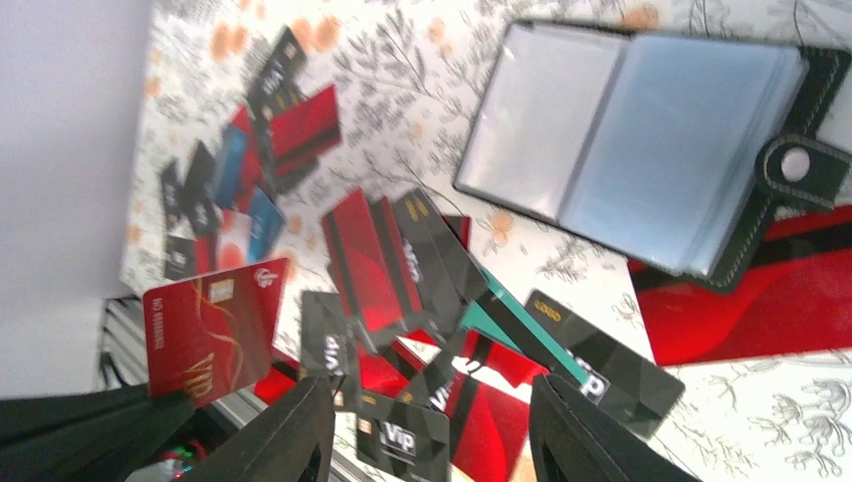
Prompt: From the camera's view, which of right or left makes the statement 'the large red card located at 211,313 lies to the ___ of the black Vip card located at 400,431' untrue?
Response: right

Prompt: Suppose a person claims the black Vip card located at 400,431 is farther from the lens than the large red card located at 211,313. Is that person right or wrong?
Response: right

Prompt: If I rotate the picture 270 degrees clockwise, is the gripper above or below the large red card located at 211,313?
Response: above

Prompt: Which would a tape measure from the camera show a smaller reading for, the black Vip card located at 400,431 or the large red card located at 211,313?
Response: the large red card

